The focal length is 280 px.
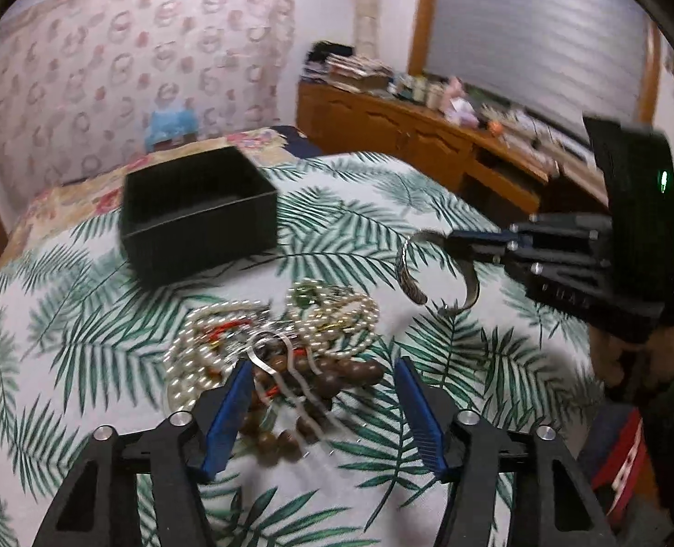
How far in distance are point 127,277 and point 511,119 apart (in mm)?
1740

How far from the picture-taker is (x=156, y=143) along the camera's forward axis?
1438 mm

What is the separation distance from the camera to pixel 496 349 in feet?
0.654

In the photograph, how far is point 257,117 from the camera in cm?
184.4

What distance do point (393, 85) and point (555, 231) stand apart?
1.842m

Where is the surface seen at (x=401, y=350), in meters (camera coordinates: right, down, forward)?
(0.045, 0.053, 0.189)

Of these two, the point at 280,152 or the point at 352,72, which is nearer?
the point at 280,152

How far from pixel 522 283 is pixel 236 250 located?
20.5 centimetres

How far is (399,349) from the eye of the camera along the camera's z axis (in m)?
0.190

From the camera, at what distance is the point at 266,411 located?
0.461 feet

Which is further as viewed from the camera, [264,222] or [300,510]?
[264,222]

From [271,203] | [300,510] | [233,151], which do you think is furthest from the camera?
[233,151]

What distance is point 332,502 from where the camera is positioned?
0.370 feet

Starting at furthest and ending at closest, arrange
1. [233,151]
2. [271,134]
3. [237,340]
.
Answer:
[271,134] → [233,151] → [237,340]

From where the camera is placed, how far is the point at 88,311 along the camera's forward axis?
0.546 feet

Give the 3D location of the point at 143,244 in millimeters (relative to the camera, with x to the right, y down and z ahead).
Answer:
(-135, -22, 165)

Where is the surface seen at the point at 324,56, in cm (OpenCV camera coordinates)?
(-7.1, -156.0, 159.9)

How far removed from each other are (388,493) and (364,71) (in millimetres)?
1828

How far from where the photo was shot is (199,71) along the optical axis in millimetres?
1394

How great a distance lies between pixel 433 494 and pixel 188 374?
0.162 meters

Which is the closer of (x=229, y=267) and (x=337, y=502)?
(x=337, y=502)

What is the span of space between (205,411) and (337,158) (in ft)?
1.341

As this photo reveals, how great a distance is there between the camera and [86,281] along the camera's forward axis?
0.186 m
